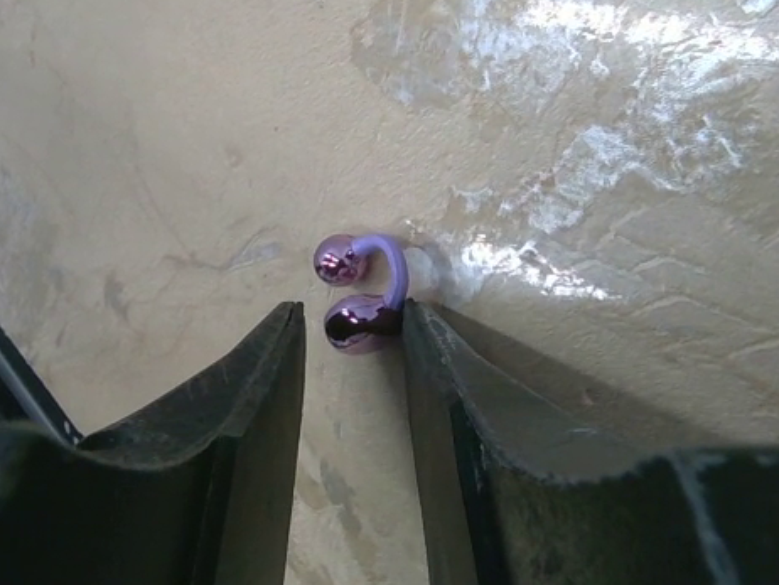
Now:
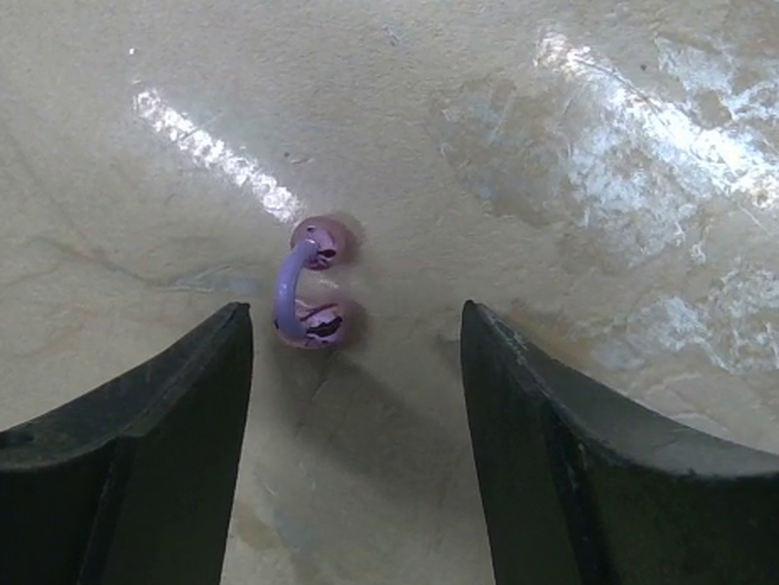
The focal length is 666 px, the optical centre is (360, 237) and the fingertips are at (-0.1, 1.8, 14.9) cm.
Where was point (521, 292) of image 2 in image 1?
[453, 178]
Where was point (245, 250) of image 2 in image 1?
[265, 219]
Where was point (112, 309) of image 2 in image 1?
[203, 299]
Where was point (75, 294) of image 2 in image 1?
[185, 294]
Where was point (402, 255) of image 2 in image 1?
[359, 180]
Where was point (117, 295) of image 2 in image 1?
[205, 287]
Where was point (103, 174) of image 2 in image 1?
[188, 194]
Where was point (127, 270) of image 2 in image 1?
[207, 264]
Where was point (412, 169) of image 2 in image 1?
[351, 101]
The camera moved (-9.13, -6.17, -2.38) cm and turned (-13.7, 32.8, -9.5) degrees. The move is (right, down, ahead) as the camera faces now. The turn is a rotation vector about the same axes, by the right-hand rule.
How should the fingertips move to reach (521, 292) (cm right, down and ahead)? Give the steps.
Same point in image 1: (453, 178)
Lens distortion: small
With the camera's turn undone = (453, 178) rotated by (13.7, -32.8, 9.5) degrees = (71, -23)
Parallax in x = 71 − 521 = -450 px
Pixels from centre = 71 − 360 = -289 px
Depth = (focal length × move right − pixels from centre × move ahead) ÷ parallax = (666 × (-9.13) − (-289) × (-2.38)) ÷ (-450) = (-6080.58 − 687.82) ÷ (-450) = -6768.4 ÷ (-450) = 15.0 cm
Right of the camera = (x − centre x) × depth ÷ focal length = (521 − 360) × 15.0 ÷ 666 = 3.6 cm
Down from the camera = (y − centre y) × depth ÷ focal length = (292 − 237) × 15.0 ÷ 666 = 1.2 cm
Offset = (right, down, depth) − fingertips = (3.6, 1.2, 15.0) − (-0.1, 1.8, 14.9) = (3.7, -0.6, 0.1) cm
Is that point where the fingertips would close? maybe
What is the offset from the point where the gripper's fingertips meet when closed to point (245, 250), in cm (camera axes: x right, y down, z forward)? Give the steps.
Same point in image 1: (265, 219)
Lens distortion: small
With the camera's turn undone = (265, 219) rotated by (13.7, -32.8, 9.5) degrees = (-212, -43)
Parallax in x = -212 − 245 = -457 px
Pixels from centre = -212 − 360 = -572 px
Depth = (focal length × move right − pixels from centre × move ahead) ÷ parallax = (666 × (-9.13) − (-572) × (-2.38)) ÷ (-457) = (-6080.58 − 1361.36) ÷ (-457) = -7441.94 ÷ (-457) = 16.3 cm
Right of the camera = (x − centre x) × depth ÷ focal length = (245 − 360) × 16.3 ÷ 666 = -2.8 cm
Down from the camera = (y − centre y) × depth ÷ focal length = (250 − 237) × 16.3 ÷ 666 = 0.3 cm
Offset = (right, down, depth) − fingertips = (-2.8, 0.3, 16.3) − (-0.1, 1.8, 14.9) = (-2.7, -1.5, 1.4) cm
Is that point where the fingertips would close? no
